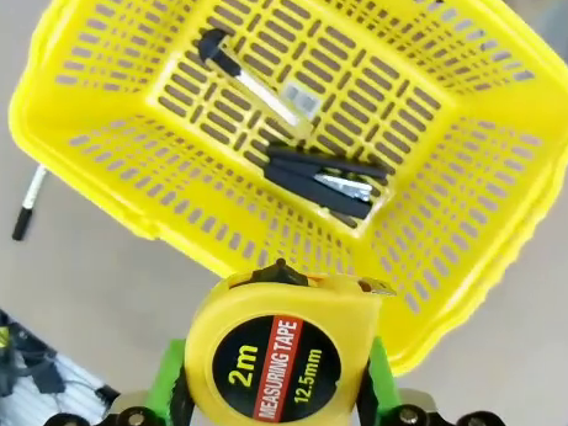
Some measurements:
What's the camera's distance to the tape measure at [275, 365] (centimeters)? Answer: ~11.9 centimeters
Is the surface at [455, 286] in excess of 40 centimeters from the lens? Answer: no
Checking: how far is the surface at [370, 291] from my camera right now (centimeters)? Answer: ~12.2 centimeters
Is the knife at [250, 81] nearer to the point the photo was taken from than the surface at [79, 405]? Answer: yes
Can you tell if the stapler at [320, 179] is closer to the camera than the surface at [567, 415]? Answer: yes
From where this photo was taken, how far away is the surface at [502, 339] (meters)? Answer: ~0.509 meters
